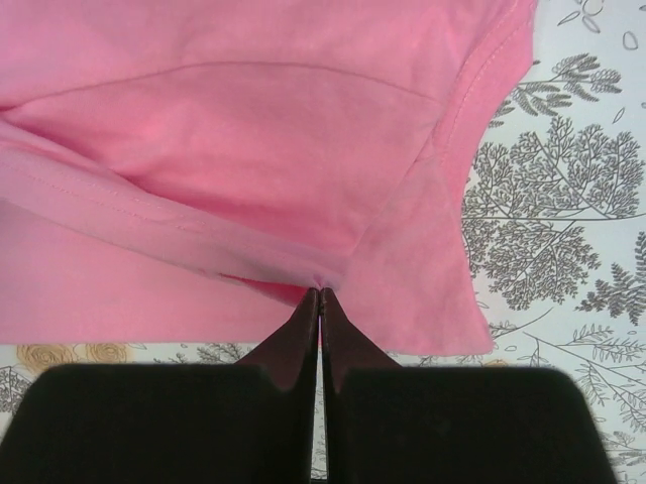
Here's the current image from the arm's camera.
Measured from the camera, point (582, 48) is 17.6cm away.
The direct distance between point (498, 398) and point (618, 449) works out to 33.7cm.
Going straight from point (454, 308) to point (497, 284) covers 3.4cm.
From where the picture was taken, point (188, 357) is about 25.5cm away.
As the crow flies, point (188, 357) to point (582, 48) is 27.1cm.
